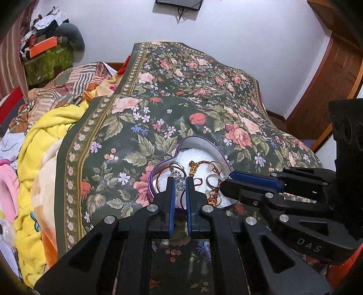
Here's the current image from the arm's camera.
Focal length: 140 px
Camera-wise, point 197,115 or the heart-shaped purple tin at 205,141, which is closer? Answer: The heart-shaped purple tin at 205,141
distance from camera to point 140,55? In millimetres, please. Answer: 449 mm
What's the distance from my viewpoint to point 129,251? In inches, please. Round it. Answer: 2 in
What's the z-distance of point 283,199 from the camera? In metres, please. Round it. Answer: 0.08 m
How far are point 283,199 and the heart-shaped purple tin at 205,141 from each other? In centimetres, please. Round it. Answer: 12 cm
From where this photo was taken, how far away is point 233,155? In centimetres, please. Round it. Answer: 20 cm
